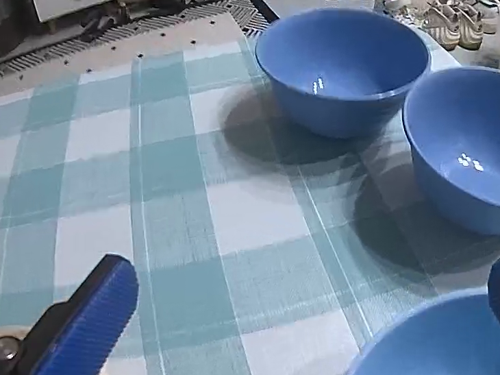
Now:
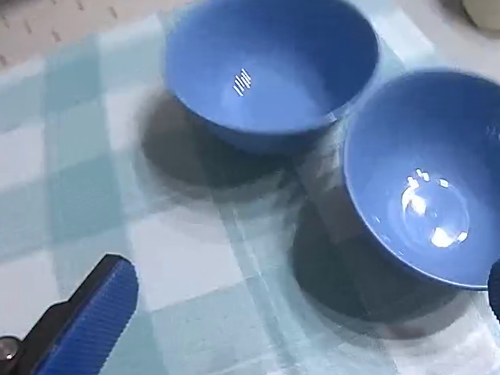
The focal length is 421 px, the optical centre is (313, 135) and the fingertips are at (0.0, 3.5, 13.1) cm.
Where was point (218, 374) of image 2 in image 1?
[282, 311]
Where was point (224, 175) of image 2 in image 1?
[295, 155]
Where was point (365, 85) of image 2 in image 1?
[420, 74]
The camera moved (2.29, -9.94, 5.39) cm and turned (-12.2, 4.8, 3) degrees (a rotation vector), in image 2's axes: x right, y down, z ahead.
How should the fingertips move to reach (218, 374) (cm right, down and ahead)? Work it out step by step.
Match in image 1: (282, 311)
Lens distortion: too large to triangulate
Depth by eye ≈ 25.5 cm
Right of the camera ≈ -6.6 cm
Down from the camera ≈ 16.7 cm
From the fingertips = (right, down, depth) - fingertips = (-6.6, 16.7, 25.5) - (0.0, 3.5, 13.1) = (-6.6, 13.2, 12.4) cm
Between the fingers? no
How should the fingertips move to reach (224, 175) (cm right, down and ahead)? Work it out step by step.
Match in image 1: (295, 155)
Lens distortion: small
Corrected for the turn = (295, 155) rotated by (12.2, -4.8, -3) degrees = (258, 66)
Disparity in y = 66 - 175 = -109 px
Pixels from centre = 66 - 135 = -69 px
Depth = (focal length × move down - pixels from centre × move ahead) / disparity = (421 × (-9.94) - (-69) × 5.39) / (-109) = (-4184.74 - (-371.91)) / (-109) = -3812.83 / (-109) = 35.0 cm
Right of the camera = (x - centre x) × depth / focal length = (224 - 313) × 35.0 / 421 = -7.4 cm
Down from the camera = (y - centre y) × depth / focal length = (175 - 135) × 35.0 / 421 = 3.3 cm
From the fingertips = (right, down, depth) - fingertips = (-7.4, 3.3, 35.0) - (0.0, 3.5, 13.1) = (-7.4, -0.2, 21.9) cm
Between the fingers? no
